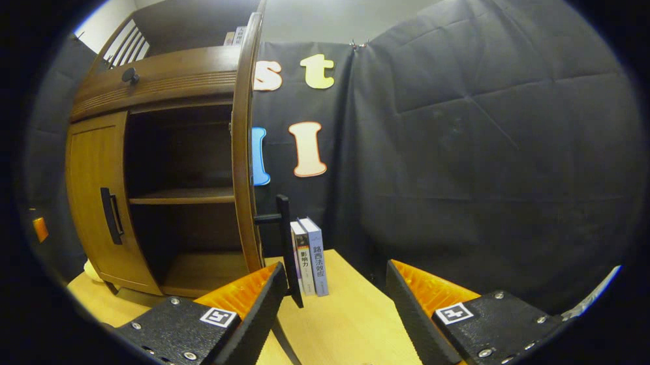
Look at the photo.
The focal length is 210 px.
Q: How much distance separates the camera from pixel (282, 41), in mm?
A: Pixel (282, 41) sits about 1010 mm away.
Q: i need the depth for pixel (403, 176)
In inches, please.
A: I'd estimate 27.6 in.
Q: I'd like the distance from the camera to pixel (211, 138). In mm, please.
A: About 618 mm from the camera.
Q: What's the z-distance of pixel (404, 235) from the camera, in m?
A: 0.671 m, roughly.
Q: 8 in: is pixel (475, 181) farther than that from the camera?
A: Yes
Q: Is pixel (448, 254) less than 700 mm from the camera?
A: Yes
